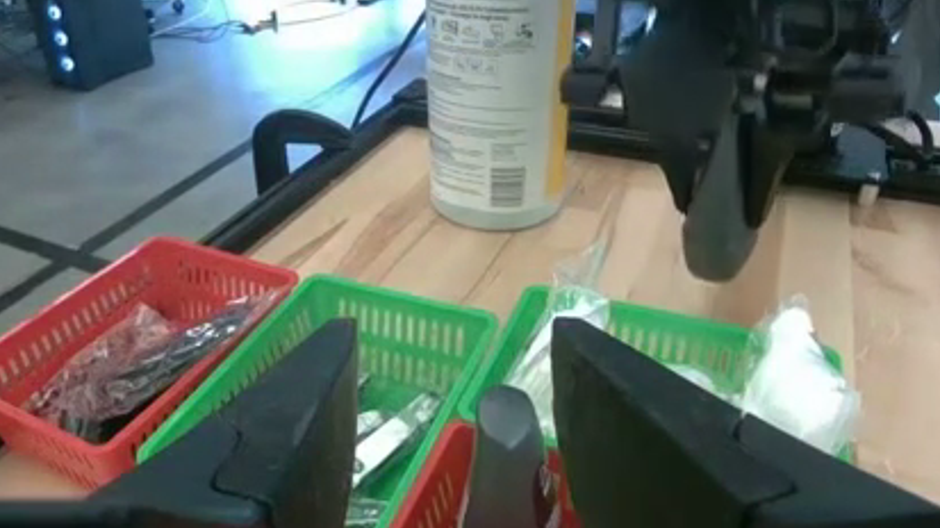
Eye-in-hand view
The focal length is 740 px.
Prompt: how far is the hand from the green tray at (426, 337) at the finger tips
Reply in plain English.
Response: Straight-line range from the fingertips to the green tray at (426, 337): 29.3 cm.

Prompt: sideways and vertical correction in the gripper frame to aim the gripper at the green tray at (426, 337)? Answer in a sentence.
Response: The sideways and vertical offset from the gripper's axis to the green tray at (426, 337) is 0.4 cm right and 14.2 cm down.

